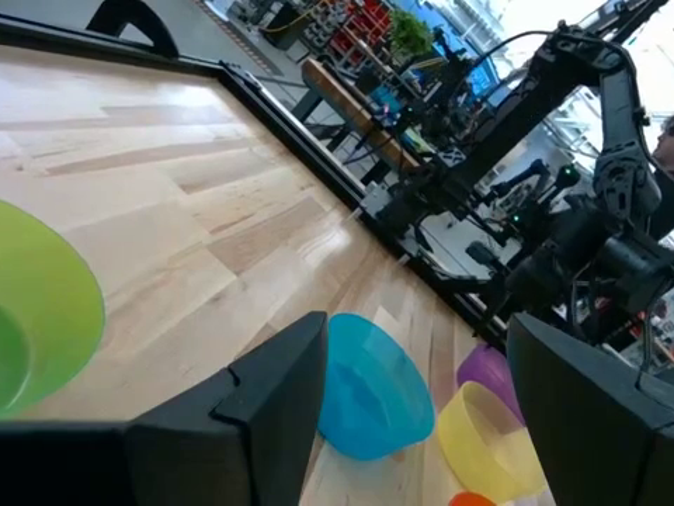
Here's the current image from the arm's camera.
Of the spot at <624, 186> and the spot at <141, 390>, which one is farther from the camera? spot at <624, 186>
